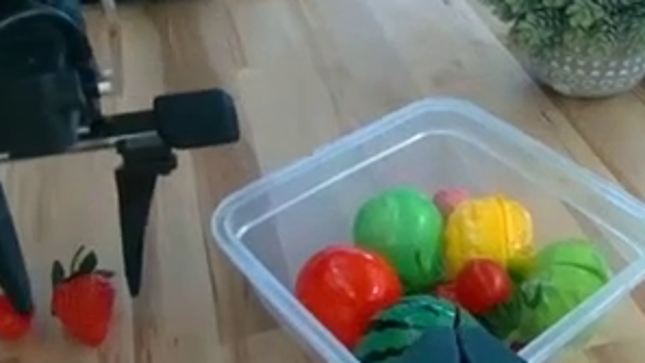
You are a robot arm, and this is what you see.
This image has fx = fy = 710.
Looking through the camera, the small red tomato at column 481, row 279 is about 342 mm away.
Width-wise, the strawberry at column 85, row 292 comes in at 31 mm.
